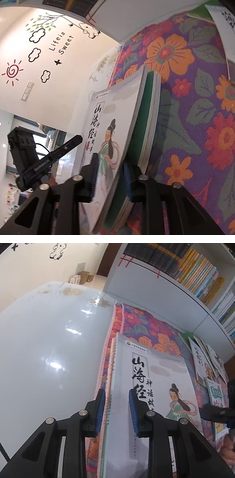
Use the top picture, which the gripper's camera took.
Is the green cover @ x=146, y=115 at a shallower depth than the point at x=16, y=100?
yes
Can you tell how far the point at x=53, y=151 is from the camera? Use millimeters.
163mm
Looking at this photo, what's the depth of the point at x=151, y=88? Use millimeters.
132mm
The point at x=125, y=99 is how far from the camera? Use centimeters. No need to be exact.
15cm
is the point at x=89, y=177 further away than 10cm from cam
no
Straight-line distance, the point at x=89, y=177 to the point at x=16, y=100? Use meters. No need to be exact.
1.49m
